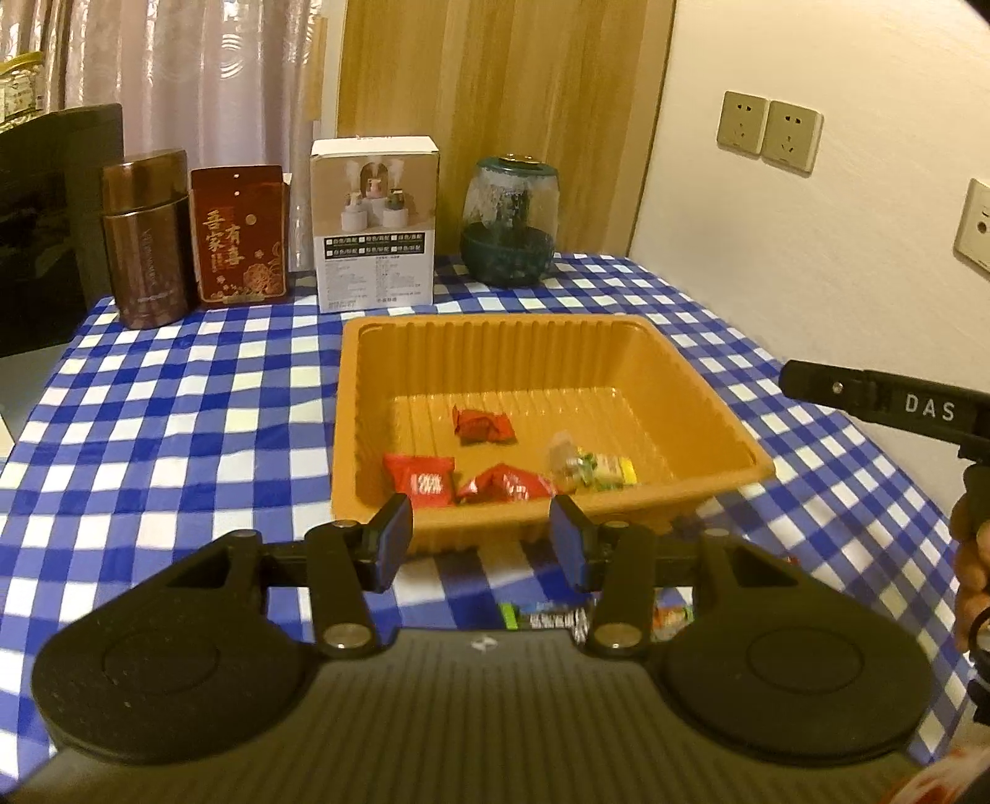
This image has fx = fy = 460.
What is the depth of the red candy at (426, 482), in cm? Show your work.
Physical size ≈ 3.7 cm
Edge pixels: (393, 481), (452, 484)
Apparent size = √((452 − 393)² + (484 − 481)²) = 59 px
Depth = focal length × physical size ÷ apparent size = 460 × 3.7 ÷ 59 = 28.8 cm
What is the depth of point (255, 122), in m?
1.06
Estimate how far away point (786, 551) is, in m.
0.28
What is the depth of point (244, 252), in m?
0.45
